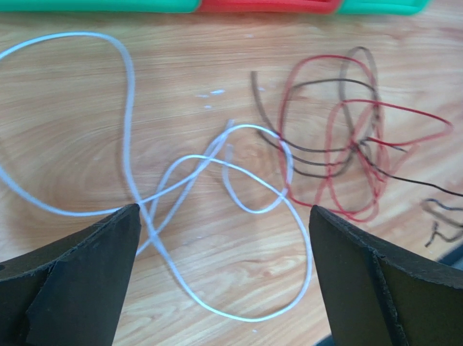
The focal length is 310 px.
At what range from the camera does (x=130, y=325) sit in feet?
0.595

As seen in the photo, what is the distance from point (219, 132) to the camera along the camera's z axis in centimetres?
21.8

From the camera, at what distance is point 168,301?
194mm

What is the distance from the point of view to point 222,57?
0.222 m

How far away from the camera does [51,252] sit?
87mm

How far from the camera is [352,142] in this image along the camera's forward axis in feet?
0.947

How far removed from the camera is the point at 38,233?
16.0cm

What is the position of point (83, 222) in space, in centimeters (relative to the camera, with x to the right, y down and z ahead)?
(-8.2, 2.8, 17.1)

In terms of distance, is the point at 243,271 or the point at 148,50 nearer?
the point at 148,50

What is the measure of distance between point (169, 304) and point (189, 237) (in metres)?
0.043

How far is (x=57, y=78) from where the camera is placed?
0.169m

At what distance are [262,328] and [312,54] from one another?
0.224 m

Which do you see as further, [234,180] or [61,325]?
[234,180]

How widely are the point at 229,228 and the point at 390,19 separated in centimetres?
28.4

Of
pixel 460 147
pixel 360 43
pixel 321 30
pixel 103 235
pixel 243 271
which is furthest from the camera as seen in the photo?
pixel 460 147

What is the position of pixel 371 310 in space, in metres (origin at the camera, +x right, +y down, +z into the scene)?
(0.038, 0.038, 0.086)

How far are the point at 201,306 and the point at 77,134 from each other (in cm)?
13.2
